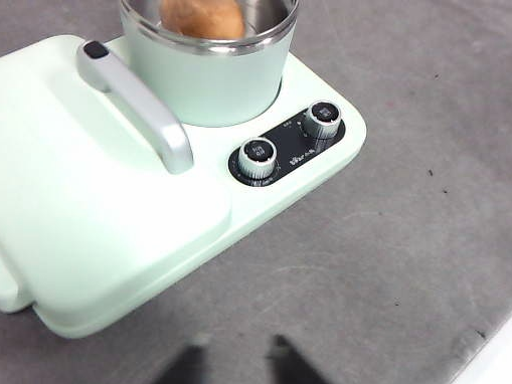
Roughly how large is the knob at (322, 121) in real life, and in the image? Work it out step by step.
Real size: about 3.7 cm
Endpoints: (322, 101), (322, 138)
Apparent size = 138 - 101 = 37 px
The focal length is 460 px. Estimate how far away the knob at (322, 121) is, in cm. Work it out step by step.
Distance = focal length * real size / apparent size = 460 * 3.7 / 37 = 46.0 cm
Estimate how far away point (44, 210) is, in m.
0.334
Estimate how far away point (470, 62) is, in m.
0.612
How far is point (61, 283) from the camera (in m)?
0.311
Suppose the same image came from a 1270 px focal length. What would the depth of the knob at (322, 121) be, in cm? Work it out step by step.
Distance = focal length * real size / apparent size = 1270 * 3.7 / 37 = 127.0 cm
